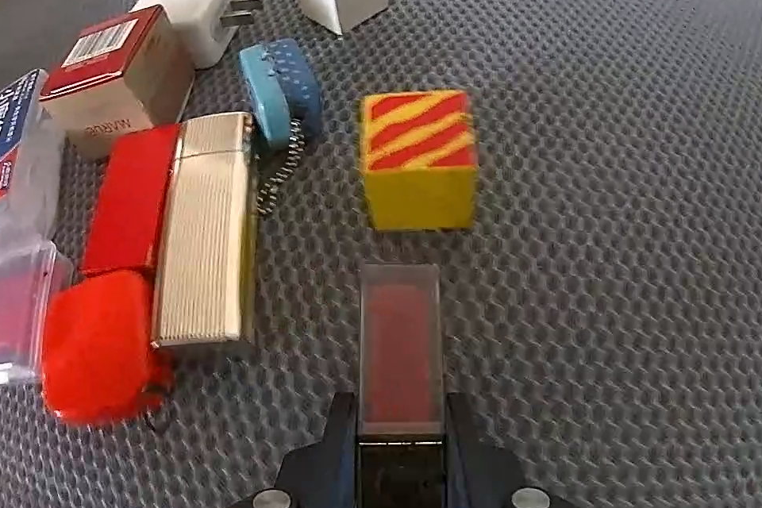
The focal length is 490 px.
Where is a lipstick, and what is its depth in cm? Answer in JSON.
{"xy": [399, 371], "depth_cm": 10.9}
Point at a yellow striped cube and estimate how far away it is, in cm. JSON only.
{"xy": [418, 157], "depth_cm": 12.4}
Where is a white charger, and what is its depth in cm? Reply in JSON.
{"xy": [193, 10], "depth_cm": 16.9}
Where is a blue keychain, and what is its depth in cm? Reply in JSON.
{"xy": [280, 98], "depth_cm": 14.3}
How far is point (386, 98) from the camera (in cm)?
13.3
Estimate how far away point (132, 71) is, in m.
0.142
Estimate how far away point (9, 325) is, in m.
0.126
